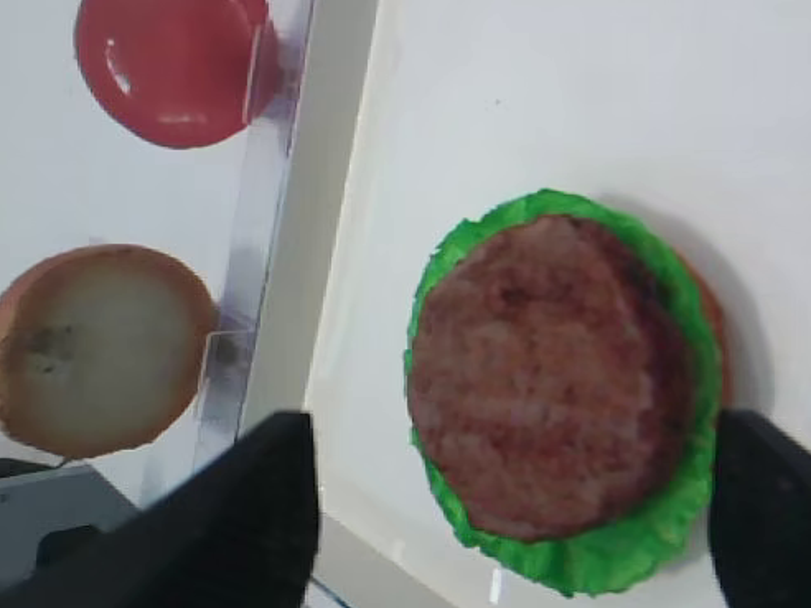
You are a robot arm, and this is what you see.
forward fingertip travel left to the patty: 8.6 centimetres.
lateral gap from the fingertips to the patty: Right by 1.1 centimetres.
